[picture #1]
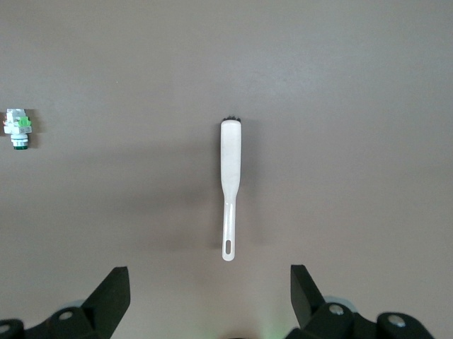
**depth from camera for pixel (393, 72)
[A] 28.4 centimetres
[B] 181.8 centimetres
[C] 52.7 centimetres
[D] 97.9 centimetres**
[C]

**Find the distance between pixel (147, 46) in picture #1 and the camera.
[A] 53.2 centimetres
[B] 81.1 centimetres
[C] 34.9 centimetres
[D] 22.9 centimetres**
[A]

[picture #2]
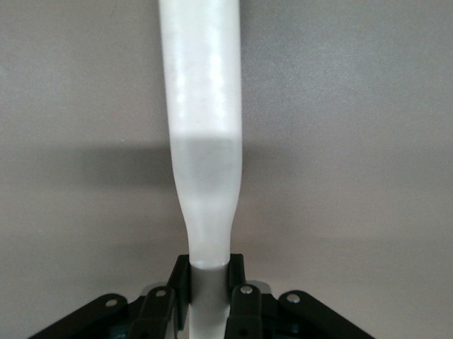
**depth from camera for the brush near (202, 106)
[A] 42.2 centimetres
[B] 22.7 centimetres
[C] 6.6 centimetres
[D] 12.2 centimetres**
[D]

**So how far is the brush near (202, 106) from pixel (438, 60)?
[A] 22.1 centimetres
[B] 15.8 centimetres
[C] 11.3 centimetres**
[B]

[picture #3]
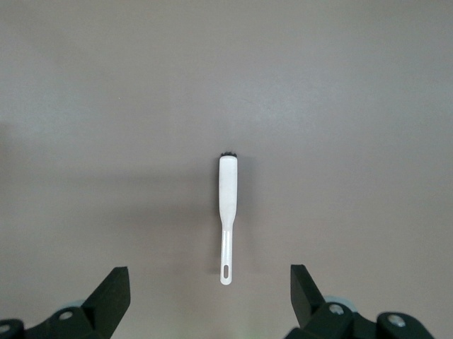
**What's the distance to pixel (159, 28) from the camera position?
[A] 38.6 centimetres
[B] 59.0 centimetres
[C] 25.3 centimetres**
[B]

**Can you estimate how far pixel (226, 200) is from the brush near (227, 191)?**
2.1 centimetres.

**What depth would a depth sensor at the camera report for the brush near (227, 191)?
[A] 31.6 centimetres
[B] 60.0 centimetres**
[B]

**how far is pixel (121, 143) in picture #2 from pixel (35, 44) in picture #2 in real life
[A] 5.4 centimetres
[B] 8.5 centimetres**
[B]

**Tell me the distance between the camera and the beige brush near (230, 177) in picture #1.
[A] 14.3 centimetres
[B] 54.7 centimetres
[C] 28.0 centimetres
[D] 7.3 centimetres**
[B]

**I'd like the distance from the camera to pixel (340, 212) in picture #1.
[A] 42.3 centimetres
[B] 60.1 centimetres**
[B]

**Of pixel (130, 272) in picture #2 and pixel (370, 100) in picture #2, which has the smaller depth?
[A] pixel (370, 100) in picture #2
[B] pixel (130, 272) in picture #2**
[A]

